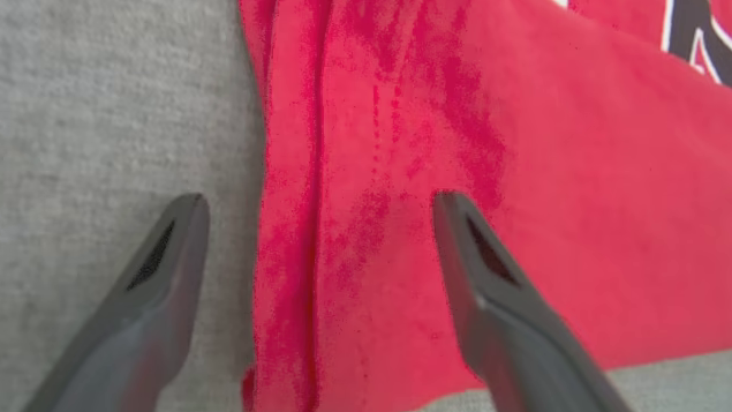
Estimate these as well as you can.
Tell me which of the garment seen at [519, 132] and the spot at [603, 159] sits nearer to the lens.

the garment seen at [519, 132]

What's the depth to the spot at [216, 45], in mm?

110 mm

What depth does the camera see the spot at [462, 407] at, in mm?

146 mm

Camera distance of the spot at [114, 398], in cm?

6.8 cm

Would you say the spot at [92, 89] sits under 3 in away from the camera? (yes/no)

no

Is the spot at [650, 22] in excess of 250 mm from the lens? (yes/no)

no

